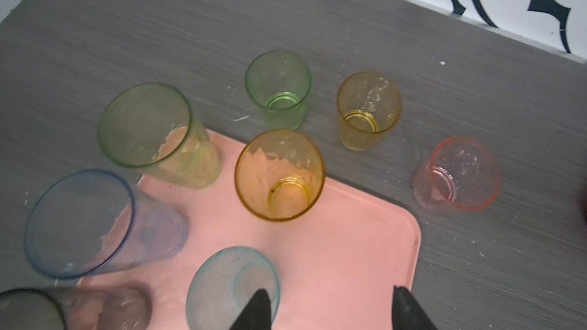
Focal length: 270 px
### the depth at the tray at 343,252?
around 36.6 centimeters

### distance left right from fingers to the tray at 343,252?
right: 1.7 centimeters

